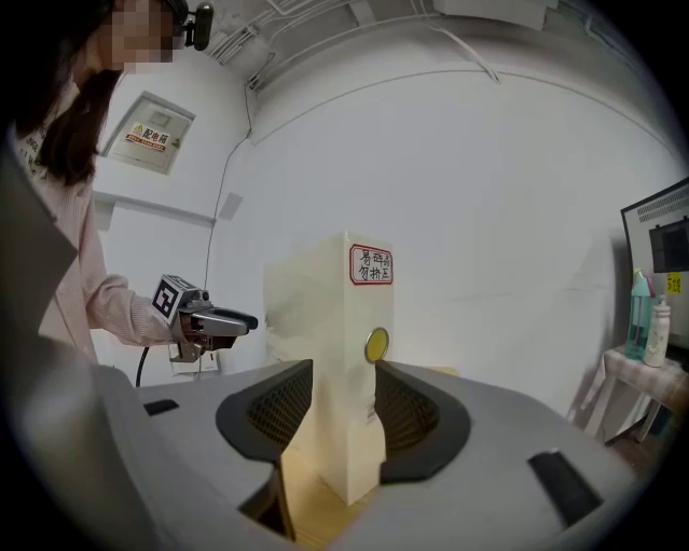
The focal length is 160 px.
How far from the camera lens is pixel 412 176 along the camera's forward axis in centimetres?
50.9

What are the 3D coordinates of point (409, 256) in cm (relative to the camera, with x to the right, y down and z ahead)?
(21.3, -6.4, 51.4)

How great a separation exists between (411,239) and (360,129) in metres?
0.565

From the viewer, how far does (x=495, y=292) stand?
399 mm

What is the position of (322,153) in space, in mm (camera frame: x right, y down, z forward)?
(-103, -578, 664)

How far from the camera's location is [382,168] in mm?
552

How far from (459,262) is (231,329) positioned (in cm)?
59.7

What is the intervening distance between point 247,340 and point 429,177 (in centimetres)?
115.3

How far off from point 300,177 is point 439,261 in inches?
28.24

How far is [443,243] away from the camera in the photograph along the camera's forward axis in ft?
1.545

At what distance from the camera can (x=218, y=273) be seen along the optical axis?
0.935 meters

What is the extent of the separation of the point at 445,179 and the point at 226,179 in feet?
4.075

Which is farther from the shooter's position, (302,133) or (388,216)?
(302,133)

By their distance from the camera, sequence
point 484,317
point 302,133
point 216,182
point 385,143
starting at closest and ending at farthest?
point 484,317
point 385,143
point 302,133
point 216,182

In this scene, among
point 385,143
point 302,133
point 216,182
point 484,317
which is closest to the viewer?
point 484,317

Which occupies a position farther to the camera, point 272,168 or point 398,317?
point 272,168

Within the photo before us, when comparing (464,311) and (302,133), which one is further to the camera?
(302,133)

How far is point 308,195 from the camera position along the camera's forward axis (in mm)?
684

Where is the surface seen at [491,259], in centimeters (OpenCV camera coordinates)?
(46.2, -5.2, 40.9)

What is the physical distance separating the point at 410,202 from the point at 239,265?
3.088 feet

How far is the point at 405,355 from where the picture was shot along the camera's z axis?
1.662 feet

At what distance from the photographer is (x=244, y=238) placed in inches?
34.24

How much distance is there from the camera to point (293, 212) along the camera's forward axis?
2.350ft
